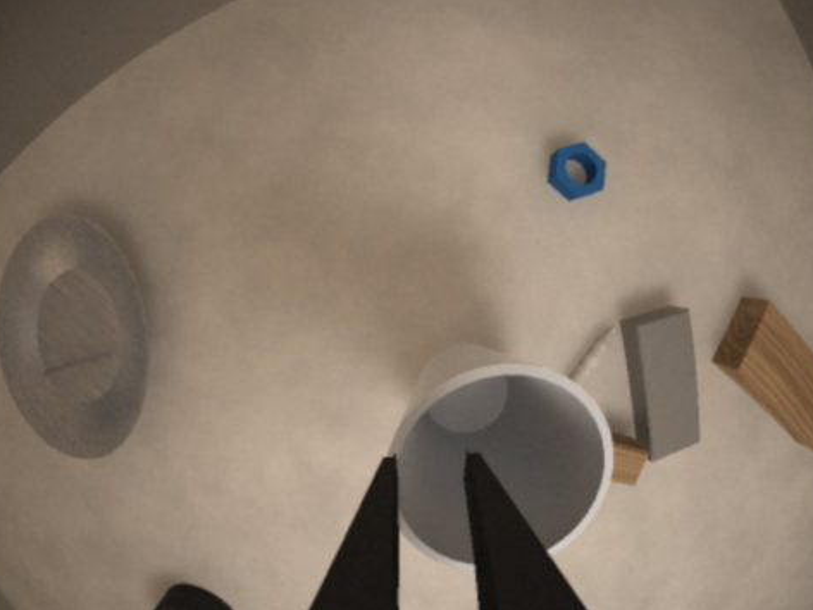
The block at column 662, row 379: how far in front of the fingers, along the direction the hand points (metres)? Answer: 0.071
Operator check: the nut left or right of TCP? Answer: right
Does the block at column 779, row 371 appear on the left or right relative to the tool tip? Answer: right
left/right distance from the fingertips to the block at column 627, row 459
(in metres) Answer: 0.107 right
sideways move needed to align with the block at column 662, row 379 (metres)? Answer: 0.125 right
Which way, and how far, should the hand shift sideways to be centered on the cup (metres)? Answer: 0.042 right
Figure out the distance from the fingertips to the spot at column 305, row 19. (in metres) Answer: 0.232
